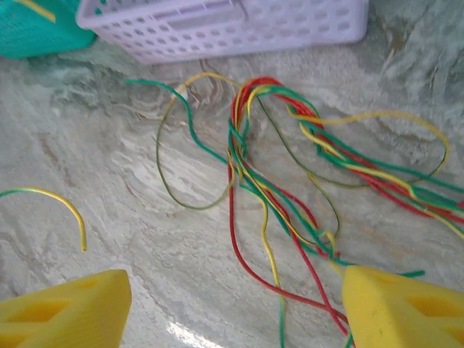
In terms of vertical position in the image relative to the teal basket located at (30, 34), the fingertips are further down.
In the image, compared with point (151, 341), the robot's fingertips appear higher.
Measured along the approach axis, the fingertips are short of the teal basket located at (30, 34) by 32.3 centimeters.
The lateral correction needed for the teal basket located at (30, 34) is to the left.
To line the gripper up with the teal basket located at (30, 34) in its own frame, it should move 25.3 centimeters to the left and 8.1 centimeters up.
